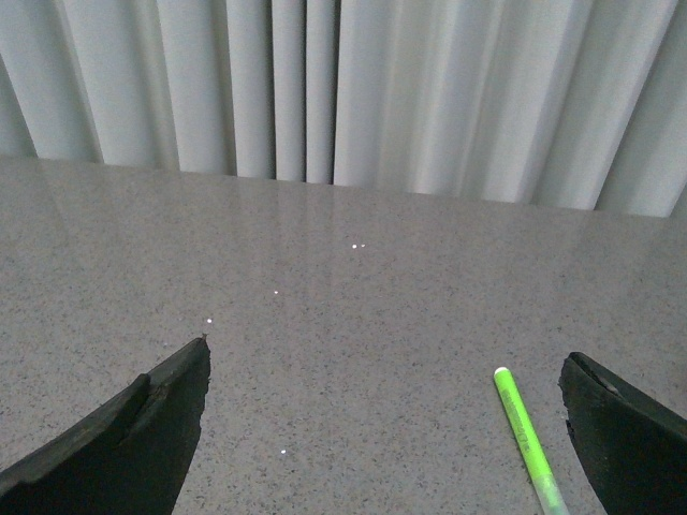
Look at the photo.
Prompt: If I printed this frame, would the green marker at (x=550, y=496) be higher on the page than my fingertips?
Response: No.

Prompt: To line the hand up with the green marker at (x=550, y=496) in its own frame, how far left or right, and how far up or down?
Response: 13.0 cm right, then 20.8 cm down.

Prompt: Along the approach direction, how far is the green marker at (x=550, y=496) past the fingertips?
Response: 9.0 cm.

